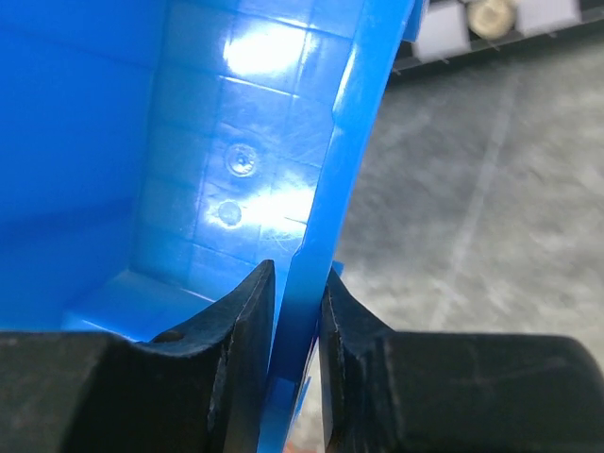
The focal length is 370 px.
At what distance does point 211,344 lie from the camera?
0.07 meters

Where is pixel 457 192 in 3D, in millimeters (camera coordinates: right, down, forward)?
(119, -25, 298)

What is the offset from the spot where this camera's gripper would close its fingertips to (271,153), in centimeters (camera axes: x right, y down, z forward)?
(-1.6, -5.8, 5.8)

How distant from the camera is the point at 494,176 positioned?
290 millimetres

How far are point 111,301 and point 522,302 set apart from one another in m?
0.29

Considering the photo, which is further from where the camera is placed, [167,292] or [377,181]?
[377,181]

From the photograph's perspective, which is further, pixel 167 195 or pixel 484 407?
pixel 167 195

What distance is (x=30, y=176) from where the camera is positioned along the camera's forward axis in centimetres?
16.9

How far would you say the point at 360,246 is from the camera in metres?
0.32

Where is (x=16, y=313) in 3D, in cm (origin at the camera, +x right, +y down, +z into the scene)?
(-14.1, 4.3, 17.6)

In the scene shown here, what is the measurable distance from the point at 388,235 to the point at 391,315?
69mm

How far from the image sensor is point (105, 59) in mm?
187

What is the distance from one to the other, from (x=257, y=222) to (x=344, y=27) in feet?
0.37

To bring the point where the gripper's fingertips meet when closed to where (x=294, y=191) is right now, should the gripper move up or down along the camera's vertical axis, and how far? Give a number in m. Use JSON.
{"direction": "up", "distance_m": 0.037}

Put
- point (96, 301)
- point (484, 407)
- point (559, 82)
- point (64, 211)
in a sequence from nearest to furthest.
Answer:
point (484, 407) < point (64, 211) < point (96, 301) < point (559, 82)

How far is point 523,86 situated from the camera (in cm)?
28.1

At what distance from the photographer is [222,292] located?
23.4cm

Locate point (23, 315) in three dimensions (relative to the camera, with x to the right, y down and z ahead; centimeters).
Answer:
(-14.0, 4.5, 18.0)

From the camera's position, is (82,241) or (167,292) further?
(167,292)

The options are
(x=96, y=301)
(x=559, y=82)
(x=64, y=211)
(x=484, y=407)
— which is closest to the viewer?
(x=484, y=407)

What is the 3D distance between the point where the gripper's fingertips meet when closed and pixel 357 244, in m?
0.18

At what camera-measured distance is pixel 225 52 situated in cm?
19.9

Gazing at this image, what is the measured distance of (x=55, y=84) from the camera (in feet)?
0.56

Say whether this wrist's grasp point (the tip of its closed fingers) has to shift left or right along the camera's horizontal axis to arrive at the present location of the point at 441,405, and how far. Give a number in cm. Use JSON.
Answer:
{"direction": "right", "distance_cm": 1.6}

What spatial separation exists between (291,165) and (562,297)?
23.4 cm

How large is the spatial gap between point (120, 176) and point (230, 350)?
175 millimetres

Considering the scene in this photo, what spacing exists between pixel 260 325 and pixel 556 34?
289mm
